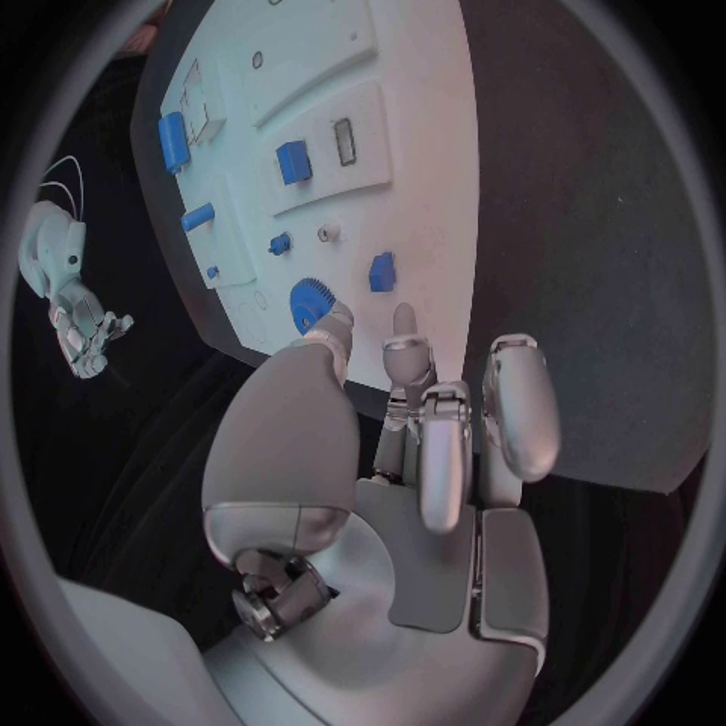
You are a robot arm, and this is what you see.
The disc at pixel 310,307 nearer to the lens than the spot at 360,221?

No

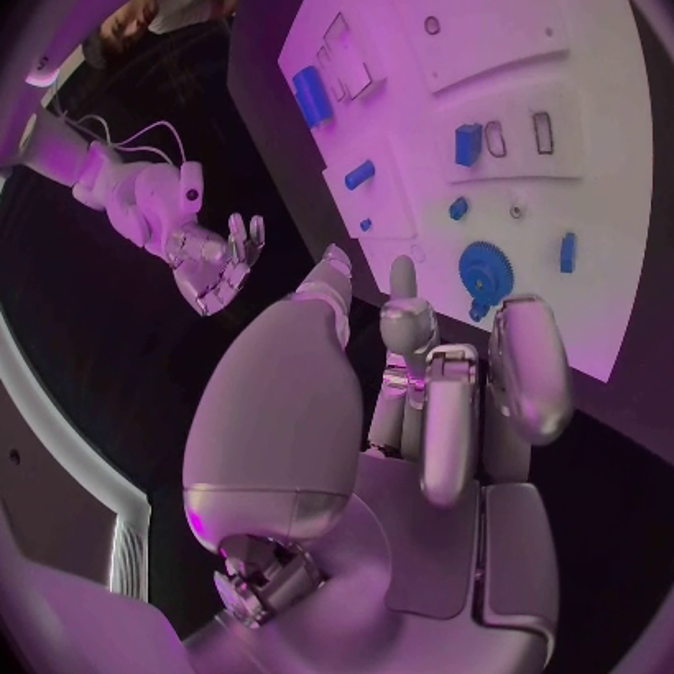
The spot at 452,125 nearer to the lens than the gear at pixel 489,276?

Yes

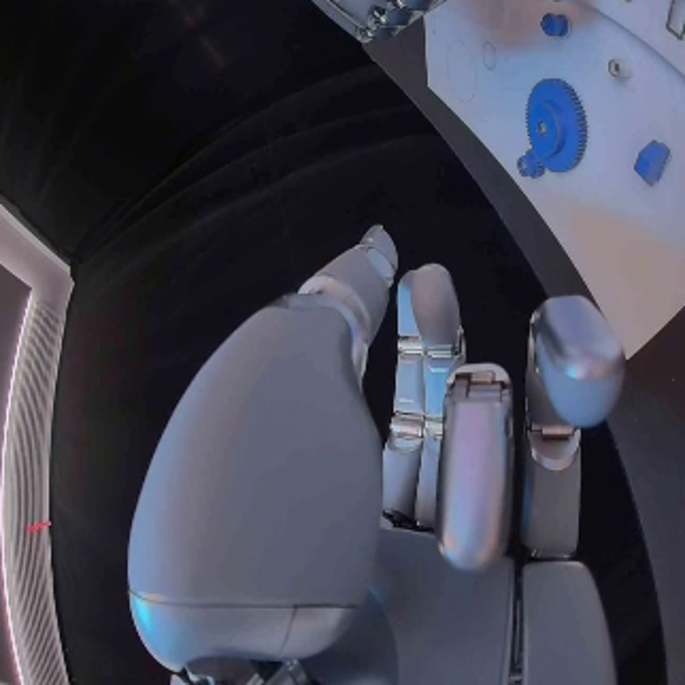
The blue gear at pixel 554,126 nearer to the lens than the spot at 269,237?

Yes

